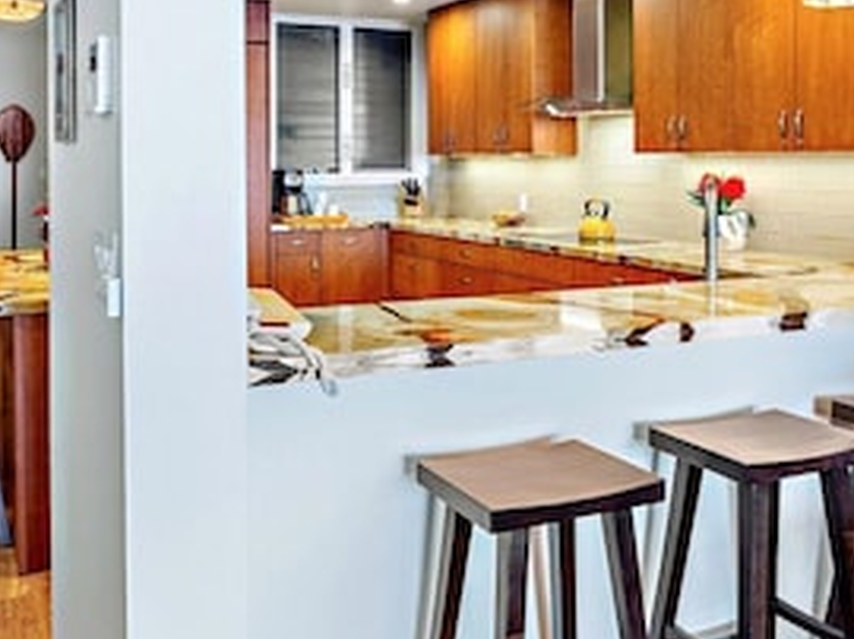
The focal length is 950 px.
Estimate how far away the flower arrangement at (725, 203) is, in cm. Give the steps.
Edges: (688, 194), (747, 194)
Real size ~ 17.9 cm
Size in pixels = 747 - 688 = 59 px
Depth = focal length * real size / size in pixels = 950 * 17.9 / 59 = 288.2 cm
